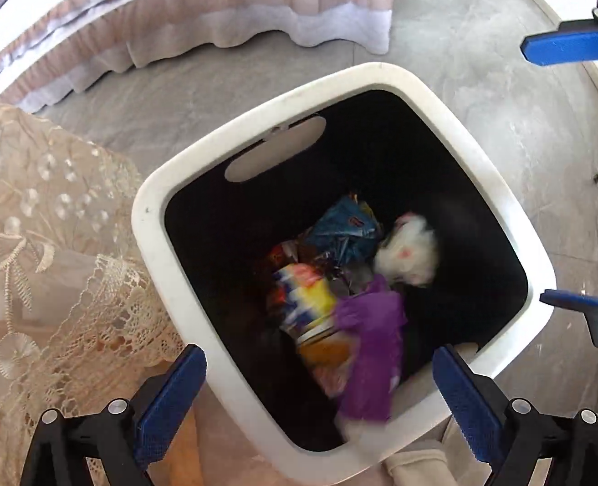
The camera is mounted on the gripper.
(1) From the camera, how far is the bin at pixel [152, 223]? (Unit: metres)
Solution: 0.142 metres from the camera.
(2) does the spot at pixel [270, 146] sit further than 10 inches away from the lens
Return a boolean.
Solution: false
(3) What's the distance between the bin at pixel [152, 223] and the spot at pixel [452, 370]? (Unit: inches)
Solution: They're about 6.3 inches apart.
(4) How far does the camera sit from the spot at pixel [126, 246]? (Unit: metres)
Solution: Depth: 0.288 metres.
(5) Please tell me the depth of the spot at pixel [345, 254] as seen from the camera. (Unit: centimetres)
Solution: The depth is 32.6 centimetres.
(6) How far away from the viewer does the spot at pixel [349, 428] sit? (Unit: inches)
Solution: The camera is 4.7 inches from the spot at pixel [349, 428].
